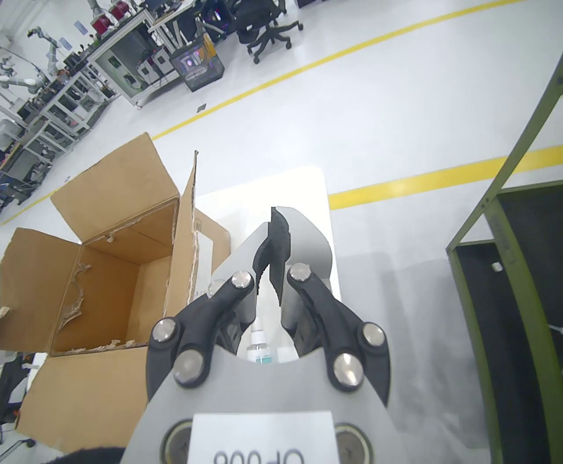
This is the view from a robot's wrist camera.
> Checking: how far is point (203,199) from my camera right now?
It's about 0.602 m away.
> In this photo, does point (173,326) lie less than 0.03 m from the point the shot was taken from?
No
